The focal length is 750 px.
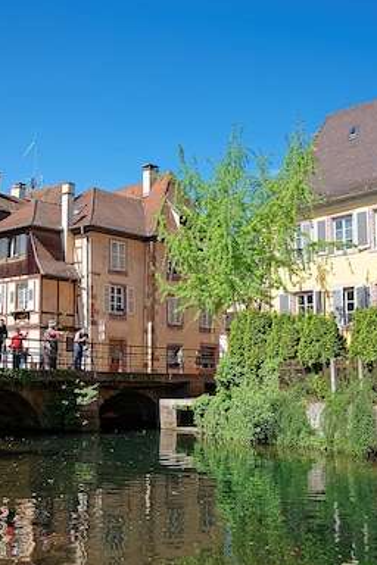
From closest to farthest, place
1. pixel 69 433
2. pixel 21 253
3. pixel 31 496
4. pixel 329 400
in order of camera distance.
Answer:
pixel 31 496
pixel 329 400
pixel 69 433
pixel 21 253

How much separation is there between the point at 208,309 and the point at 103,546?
22.6 metres

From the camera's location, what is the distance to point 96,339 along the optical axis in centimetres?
4092

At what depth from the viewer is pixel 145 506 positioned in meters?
13.3

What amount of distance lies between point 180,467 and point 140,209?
1120 inches

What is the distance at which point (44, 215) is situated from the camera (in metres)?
42.5

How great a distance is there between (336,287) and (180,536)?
2059 centimetres

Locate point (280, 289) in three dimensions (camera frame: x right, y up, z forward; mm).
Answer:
(3884, -281, 32036)

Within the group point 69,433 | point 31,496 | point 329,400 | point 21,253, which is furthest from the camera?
point 21,253

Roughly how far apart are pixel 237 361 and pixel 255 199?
757 centimetres

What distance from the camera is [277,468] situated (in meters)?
19.2

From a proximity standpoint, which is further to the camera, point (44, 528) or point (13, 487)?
point (13, 487)

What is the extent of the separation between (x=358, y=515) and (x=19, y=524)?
5521mm

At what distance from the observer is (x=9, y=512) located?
40.2 feet

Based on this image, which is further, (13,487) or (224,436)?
(224,436)

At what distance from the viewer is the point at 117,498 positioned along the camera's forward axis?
14.1 metres

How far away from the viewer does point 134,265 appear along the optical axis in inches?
1712

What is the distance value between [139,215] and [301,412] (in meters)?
23.5

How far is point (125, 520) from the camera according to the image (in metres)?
11.9

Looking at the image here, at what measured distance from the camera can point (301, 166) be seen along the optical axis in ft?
105

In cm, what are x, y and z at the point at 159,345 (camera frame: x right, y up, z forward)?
(-166, -360, 4329)

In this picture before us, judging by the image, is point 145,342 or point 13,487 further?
point 145,342

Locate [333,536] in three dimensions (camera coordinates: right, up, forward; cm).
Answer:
(209, -367, 1094)
